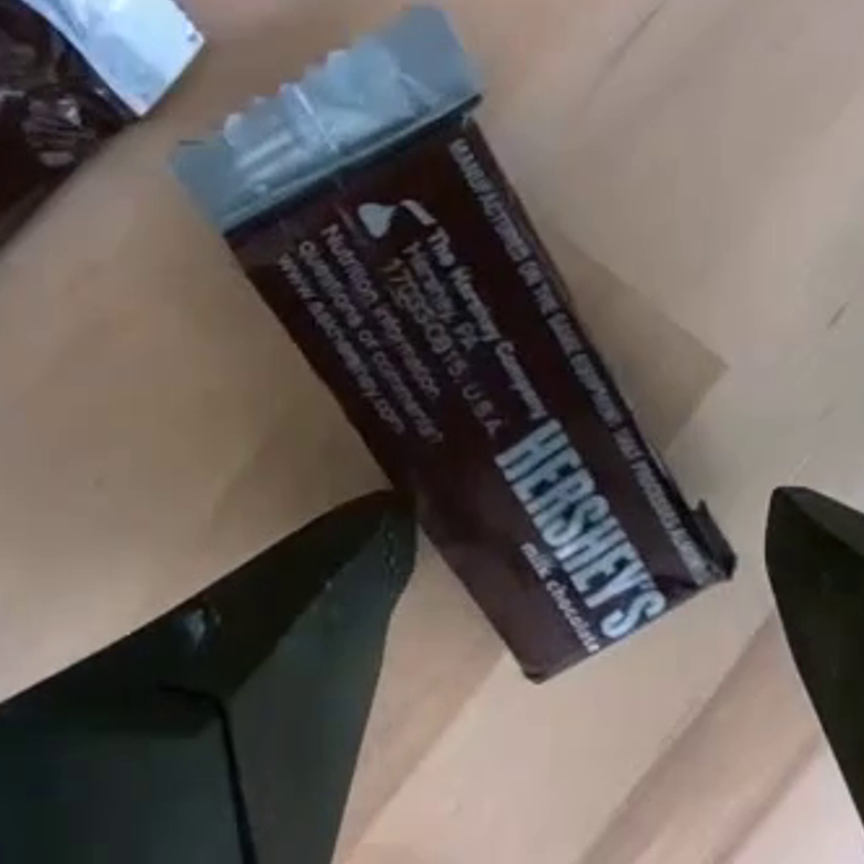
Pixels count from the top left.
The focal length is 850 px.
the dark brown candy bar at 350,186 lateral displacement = 0.028 m left
